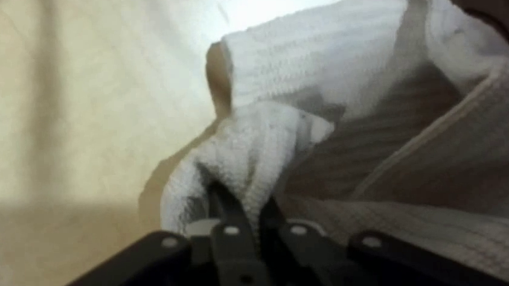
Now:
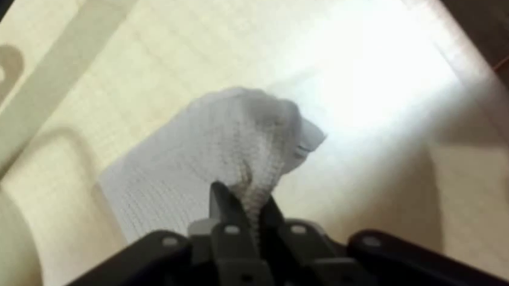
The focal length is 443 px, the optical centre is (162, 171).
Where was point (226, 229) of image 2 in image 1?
on the gripper
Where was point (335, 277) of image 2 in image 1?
on the gripper
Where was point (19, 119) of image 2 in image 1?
out of view
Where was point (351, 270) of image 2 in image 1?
on the gripper
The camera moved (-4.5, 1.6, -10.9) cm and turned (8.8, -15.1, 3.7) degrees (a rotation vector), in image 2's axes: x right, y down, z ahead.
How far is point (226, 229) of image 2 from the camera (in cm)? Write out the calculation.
In image 1: it moves with the camera, so can't triangulate
Estimated depth ~ 13.0 cm
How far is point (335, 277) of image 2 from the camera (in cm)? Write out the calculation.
In image 1: it moves with the camera, so can't triangulate
Estimated depth ~ 9.9 cm
